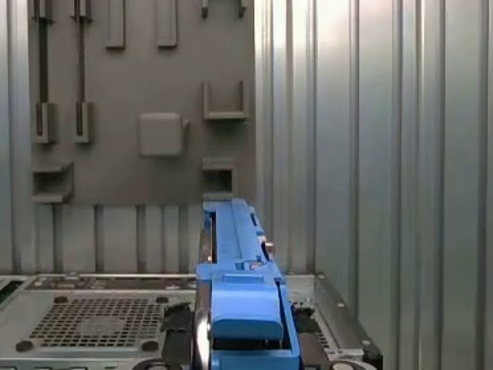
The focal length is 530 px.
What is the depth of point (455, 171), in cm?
48.4
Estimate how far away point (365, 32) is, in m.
0.48
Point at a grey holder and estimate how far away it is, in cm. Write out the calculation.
Pixel: (143, 49)
Endpoints: (31, 87), (254, 83)
Apparent size = √((254 − 31)² + (87 − 83)²) = 223 px
Physical size ≈ 20.1 cm
Depth = focal length × physical size ÷ apparent size = 530 × 20.1 ÷ 223 = 47.8 cm
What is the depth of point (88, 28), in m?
0.48
